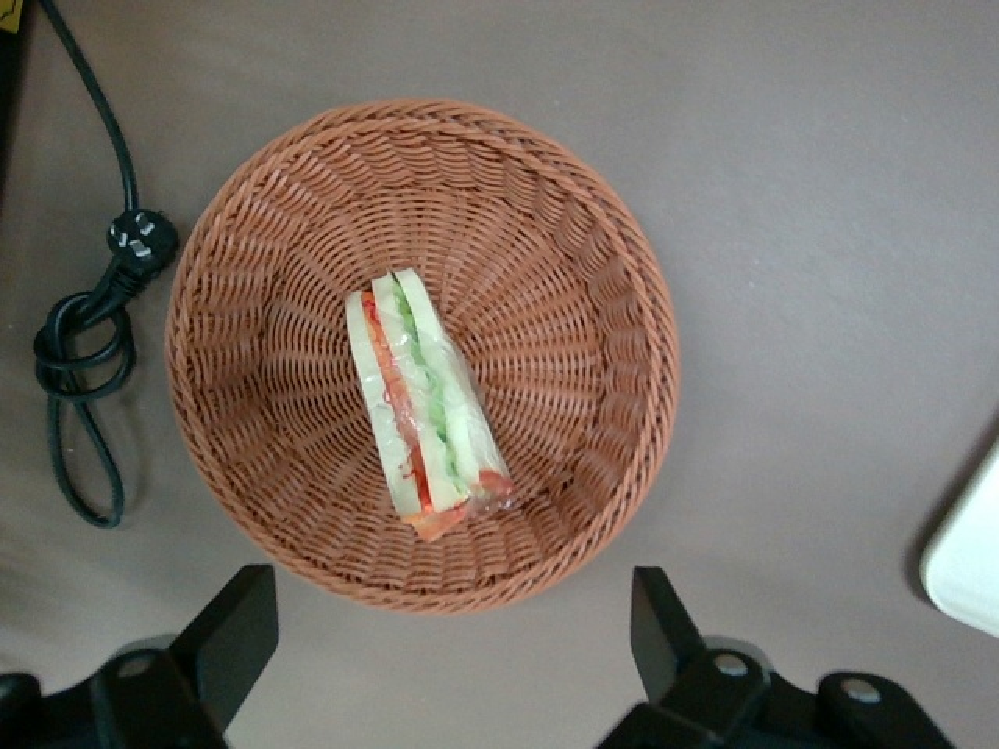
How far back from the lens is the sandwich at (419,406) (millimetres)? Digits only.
302
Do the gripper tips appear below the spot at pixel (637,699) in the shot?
no
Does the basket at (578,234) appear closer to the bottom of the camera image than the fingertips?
no
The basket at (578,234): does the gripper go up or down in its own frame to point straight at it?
up
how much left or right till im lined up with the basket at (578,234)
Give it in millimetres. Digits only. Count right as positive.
+54
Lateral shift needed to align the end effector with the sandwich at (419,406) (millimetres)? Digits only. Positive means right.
-29
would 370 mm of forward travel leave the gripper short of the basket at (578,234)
no
